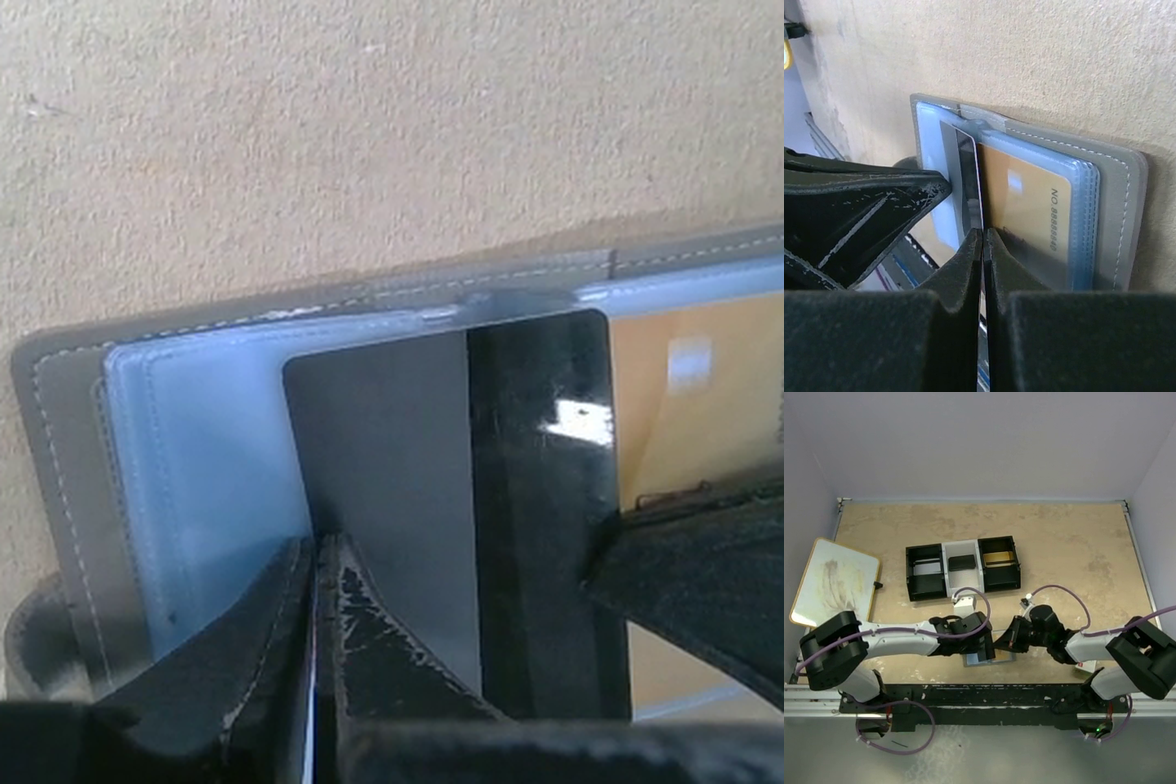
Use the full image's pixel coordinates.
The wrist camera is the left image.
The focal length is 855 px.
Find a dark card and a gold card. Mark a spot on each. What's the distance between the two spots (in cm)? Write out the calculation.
Dark card: pixel (386, 447), depth: about 14.8 cm
Gold card: pixel (725, 373), depth: about 15.5 cm
Difference in the image plane: about 6.4 cm
Depth difference = 15.5 - 14.8 = 0.7 cm
Total distance = sqrt(difference in the image plane^2 + depth difference^2) = sqrt(6.4^2 + 0.7^2) = 6.4 cm
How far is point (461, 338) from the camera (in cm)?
14.4
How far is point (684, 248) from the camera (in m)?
0.158
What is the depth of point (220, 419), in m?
0.141
